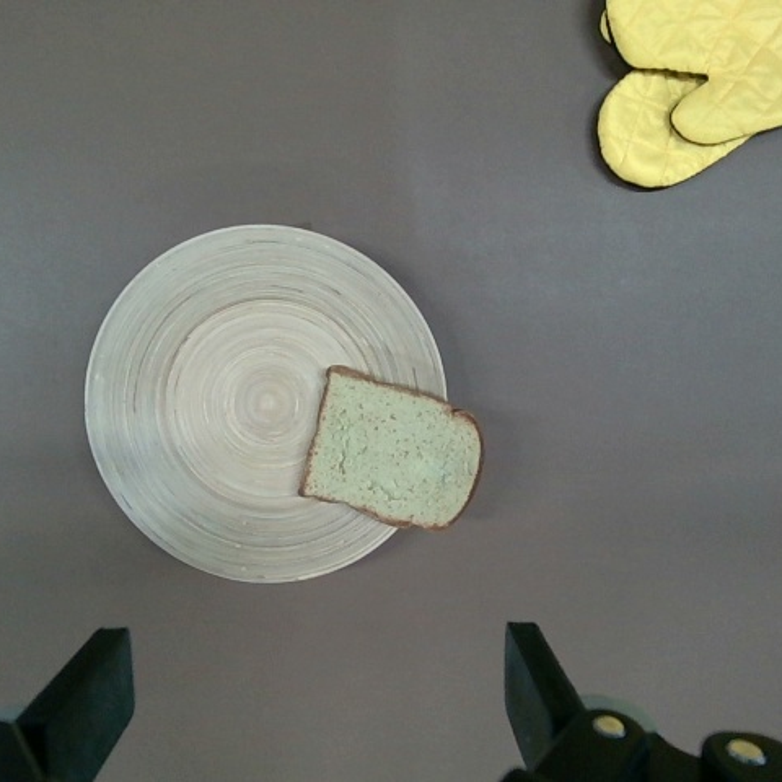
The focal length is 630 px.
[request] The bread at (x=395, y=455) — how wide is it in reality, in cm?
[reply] 14.0
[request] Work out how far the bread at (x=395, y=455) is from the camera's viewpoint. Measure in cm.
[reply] 51.6
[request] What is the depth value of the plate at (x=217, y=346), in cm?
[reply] 55.1
